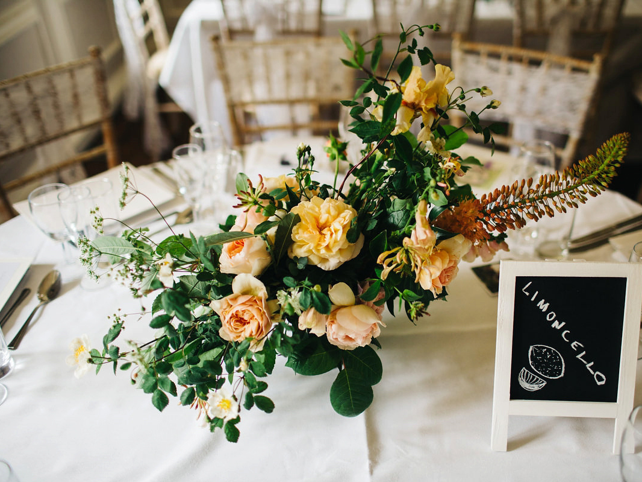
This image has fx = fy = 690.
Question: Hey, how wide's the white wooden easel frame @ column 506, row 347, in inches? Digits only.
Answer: 6.6

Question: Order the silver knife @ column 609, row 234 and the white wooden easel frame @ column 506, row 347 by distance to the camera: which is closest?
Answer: white wooden easel frame

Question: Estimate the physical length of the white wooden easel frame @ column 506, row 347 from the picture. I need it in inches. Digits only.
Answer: 9.2

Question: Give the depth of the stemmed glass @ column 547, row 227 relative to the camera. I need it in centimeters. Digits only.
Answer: 115.6

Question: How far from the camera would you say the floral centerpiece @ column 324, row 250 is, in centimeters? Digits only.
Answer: 73.9

